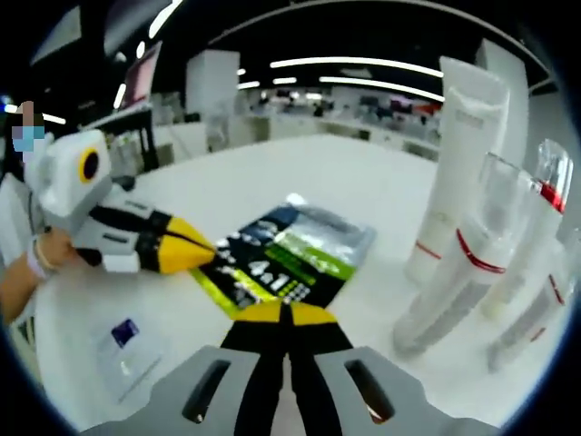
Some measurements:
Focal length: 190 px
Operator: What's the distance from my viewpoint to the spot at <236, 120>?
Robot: The camera is 308.9 centimeters from the spot at <236, 120>.
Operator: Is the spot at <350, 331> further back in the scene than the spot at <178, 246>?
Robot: No
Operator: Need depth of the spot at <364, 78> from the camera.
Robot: It's 331.9 centimeters away.
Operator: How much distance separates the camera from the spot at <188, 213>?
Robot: The spot at <188, 213> sits about 23.5 centimeters away.
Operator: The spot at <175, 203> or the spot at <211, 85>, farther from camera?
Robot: My answer is the spot at <211, 85>.
